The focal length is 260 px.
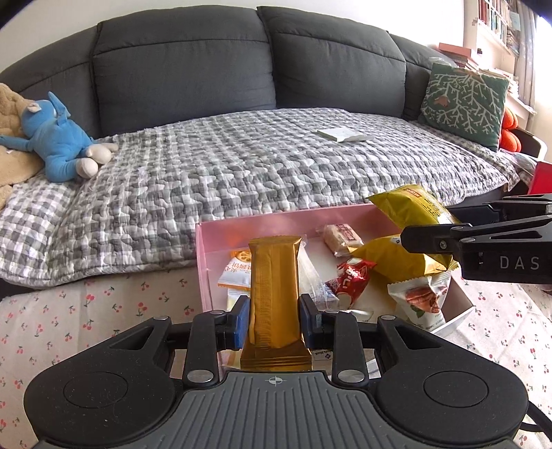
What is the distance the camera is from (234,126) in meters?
0.573

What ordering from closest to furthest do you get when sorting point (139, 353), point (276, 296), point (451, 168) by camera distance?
point (139, 353), point (276, 296), point (451, 168)

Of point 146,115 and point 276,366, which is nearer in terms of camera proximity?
point 276,366

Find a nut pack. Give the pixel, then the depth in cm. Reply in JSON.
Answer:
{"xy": [423, 300], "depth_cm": 19.7}

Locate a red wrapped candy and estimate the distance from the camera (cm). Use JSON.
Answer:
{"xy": [348, 281], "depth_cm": 23.7}

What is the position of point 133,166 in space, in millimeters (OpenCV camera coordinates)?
(-266, -134, 412)

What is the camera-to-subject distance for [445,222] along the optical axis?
6.07 inches

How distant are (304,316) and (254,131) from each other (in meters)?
0.507

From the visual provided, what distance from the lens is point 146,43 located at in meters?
0.527

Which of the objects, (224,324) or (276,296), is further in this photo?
(276,296)

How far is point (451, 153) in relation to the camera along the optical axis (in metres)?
0.529

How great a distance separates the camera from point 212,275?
278mm

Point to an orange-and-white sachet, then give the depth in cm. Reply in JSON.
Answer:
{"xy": [238, 271], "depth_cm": 25.9}

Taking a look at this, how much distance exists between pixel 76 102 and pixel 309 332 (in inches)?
33.44

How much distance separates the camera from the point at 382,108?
856 millimetres

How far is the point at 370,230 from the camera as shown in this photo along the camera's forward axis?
0.355m

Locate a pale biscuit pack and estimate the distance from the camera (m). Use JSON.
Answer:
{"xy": [341, 235], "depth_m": 0.310}

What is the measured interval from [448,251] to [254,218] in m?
0.214

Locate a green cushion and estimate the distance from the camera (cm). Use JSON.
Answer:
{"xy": [465, 100], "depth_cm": 71.6}

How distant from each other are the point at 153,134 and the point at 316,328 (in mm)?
606

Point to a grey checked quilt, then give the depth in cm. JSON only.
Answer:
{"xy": [241, 165], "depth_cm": 37.2}

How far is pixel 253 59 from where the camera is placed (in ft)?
2.199

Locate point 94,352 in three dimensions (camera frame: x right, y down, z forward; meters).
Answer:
(-0.057, 0.036, 0.060)
